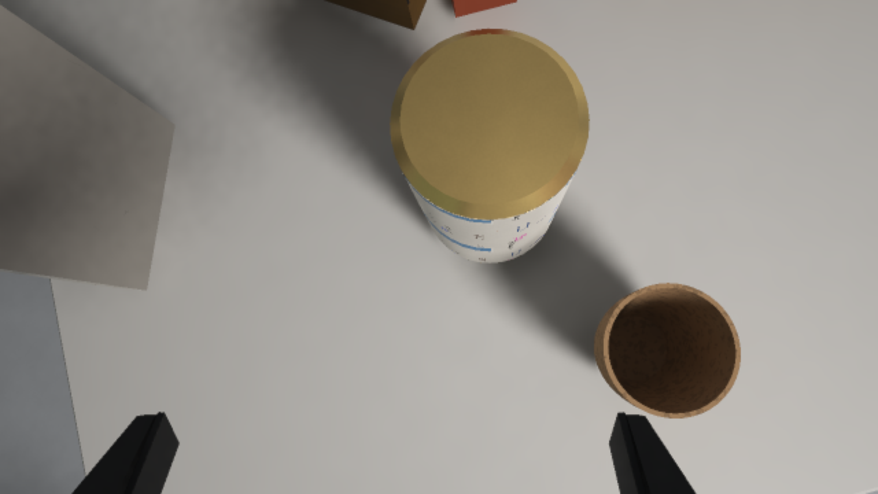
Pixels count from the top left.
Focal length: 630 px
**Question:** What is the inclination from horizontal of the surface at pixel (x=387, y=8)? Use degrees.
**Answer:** 90

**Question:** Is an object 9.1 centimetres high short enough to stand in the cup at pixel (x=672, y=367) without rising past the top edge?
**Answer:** No.

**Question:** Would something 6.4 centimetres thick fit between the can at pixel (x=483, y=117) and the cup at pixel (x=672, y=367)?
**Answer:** No.

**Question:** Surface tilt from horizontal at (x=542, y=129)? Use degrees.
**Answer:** 0

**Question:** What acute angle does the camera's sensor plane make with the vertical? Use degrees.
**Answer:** 80

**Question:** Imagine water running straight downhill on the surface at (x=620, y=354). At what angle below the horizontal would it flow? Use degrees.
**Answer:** 0

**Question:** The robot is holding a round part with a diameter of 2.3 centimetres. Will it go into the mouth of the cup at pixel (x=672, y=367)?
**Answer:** Yes.

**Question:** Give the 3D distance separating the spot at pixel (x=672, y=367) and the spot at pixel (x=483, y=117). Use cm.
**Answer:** 16.4

